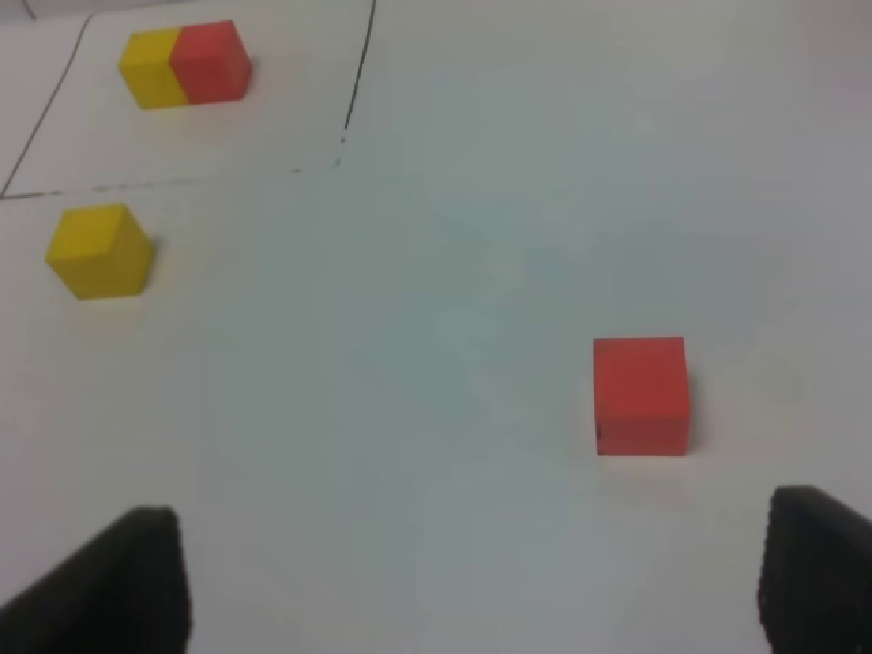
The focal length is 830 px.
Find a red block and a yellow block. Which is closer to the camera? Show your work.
Red block: pixel (641, 374), depth ≈ 35.9 cm
Yellow block: pixel (150, 75), depth ≈ 57.1 cm
Compare the depths: 35.9 < 57.1
Answer: red block
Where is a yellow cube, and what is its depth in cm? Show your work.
Pixel: (101, 252)
Edges: (95, 206), (103, 295)
Apparent size = √((103 − 95)² + (295 − 206)²) = 89 px
Real size ≈ 5.1 cm
Depth = focal length × real size ÷ apparent size = 830 × 5.1 ÷ 89 = 47.6 cm
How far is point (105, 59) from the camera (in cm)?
64.7
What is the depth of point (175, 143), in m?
0.569
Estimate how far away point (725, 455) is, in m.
0.367
